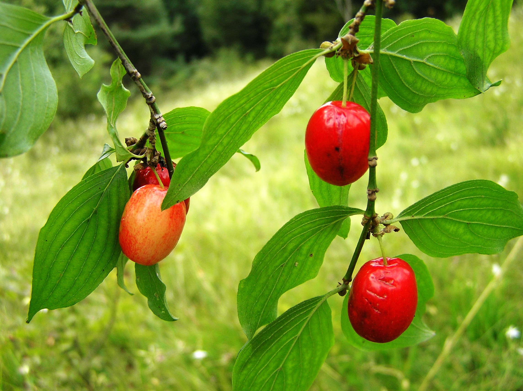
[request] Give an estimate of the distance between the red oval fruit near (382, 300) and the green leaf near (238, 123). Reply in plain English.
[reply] The actual distance between the red oval fruit near (382, 300) and the green leaf near (238, 123) is close to 4.9 cm.
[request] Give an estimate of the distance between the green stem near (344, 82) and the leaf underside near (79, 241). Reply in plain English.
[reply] The actual distance between the green stem near (344, 82) and the leaf underside near (79, 241) is close to 6.7 cm.
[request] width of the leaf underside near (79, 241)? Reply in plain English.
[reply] The physical width of the leaf underside near (79, 241) comes out to 1.7 cm.
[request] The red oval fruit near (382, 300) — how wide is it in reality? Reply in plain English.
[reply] A gripper closing on the red oval fruit near (382, 300) needs an opening of about 1.4 cm.
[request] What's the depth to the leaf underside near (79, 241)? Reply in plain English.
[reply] The camera is separated from the leaf underside near (79, 241) by 13.2 cm.
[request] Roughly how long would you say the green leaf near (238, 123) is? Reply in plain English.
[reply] Physically, the green leaf near (238, 123) is about 4.3 cm in length.
